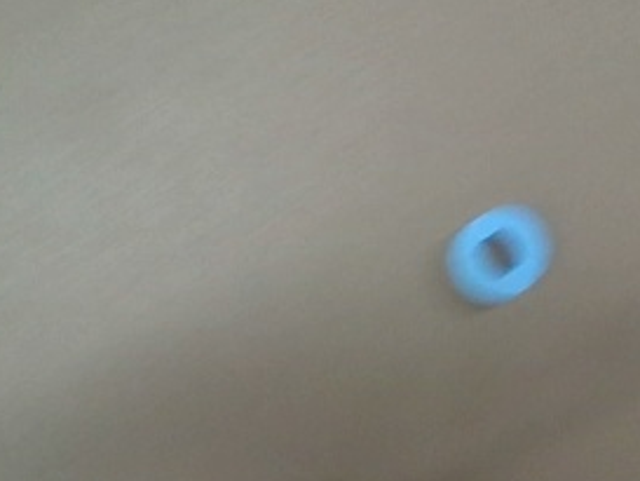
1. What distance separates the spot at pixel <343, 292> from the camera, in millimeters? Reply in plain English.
Somewhere near 246 mm.
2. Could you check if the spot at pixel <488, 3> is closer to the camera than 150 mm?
No.
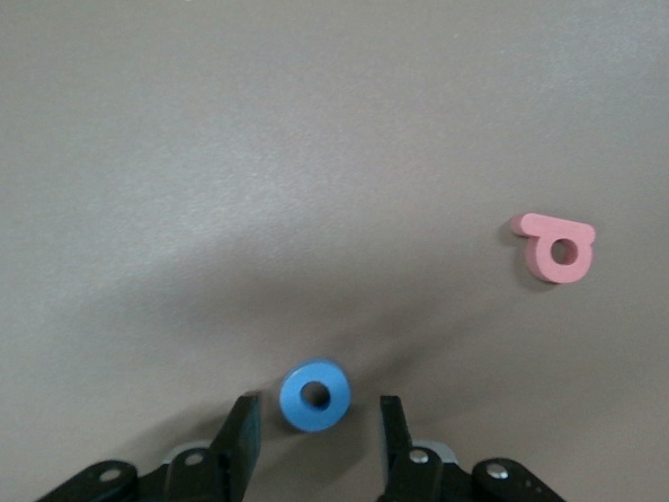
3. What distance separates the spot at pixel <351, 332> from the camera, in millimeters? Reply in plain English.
Somewhere near 163 mm.
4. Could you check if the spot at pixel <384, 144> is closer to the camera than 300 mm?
Yes.
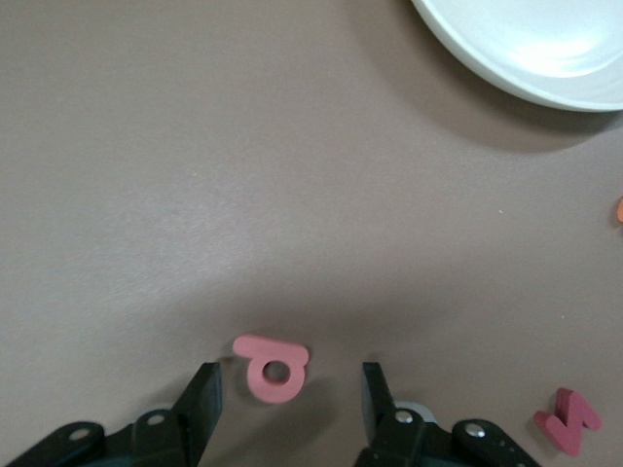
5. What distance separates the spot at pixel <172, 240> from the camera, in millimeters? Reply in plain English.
Somewhere near 166 mm.
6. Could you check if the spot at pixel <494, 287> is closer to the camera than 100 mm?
No.
